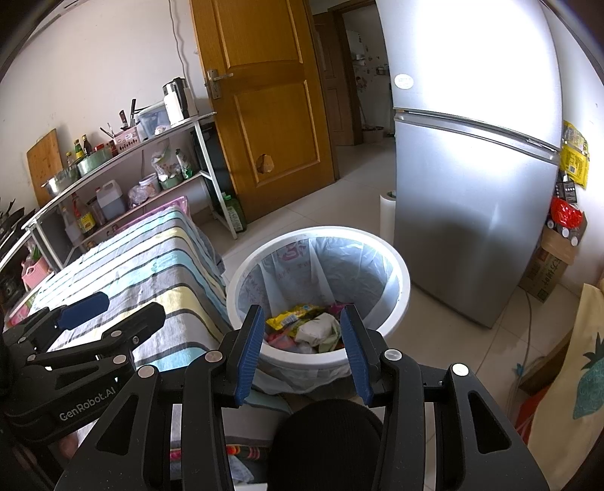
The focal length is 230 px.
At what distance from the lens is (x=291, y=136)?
1.368 meters

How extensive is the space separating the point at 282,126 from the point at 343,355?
141.8 centimetres

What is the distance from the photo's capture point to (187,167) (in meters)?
1.227

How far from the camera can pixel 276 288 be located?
1.304 ft

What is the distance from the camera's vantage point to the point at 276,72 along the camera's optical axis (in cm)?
108.6

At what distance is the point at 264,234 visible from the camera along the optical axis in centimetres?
131.7

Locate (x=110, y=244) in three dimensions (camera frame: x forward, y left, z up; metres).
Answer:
(0.450, 0.486, 0.026)

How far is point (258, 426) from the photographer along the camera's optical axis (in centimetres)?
19.0

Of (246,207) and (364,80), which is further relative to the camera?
(364,80)

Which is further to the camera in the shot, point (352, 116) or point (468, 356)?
point (352, 116)

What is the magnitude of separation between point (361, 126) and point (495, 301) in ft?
9.238

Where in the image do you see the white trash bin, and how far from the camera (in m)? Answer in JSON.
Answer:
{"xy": [319, 291], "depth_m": 0.446}

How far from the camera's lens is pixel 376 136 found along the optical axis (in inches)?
109.93

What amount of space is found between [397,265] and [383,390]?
0.251m

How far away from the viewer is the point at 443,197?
540 millimetres

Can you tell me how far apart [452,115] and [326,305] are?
0.542 metres

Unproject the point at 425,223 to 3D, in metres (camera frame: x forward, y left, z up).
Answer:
(0.642, -0.385, 0.096)

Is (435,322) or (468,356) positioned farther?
(435,322)
